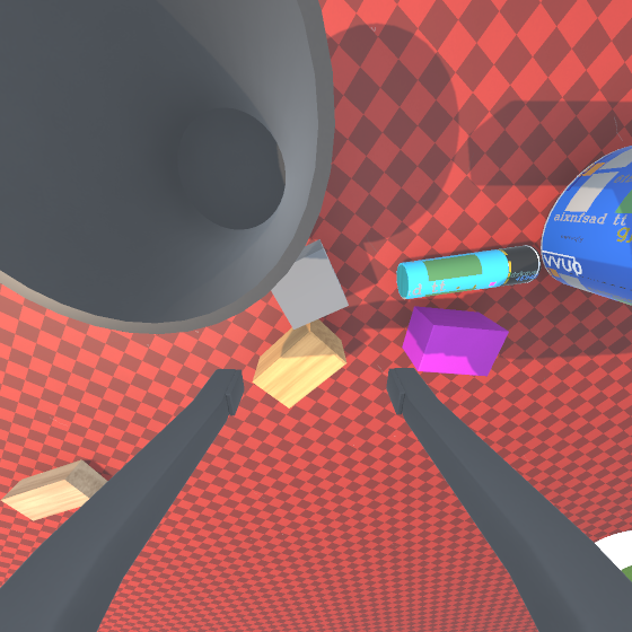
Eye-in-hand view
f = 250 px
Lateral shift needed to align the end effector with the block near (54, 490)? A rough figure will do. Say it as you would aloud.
Left twenty-one centimetres
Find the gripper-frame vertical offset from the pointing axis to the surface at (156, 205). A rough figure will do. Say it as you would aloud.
Up seven centimetres
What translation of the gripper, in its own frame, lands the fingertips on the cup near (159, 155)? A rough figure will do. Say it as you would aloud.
Left seven centimetres / up nine centimetres / forward three centimetres
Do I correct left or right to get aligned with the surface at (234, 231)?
Left
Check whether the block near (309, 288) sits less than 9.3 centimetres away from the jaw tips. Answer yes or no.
Yes
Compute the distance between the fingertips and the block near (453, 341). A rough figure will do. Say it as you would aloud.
Eight centimetres
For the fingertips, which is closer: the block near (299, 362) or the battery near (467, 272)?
The block
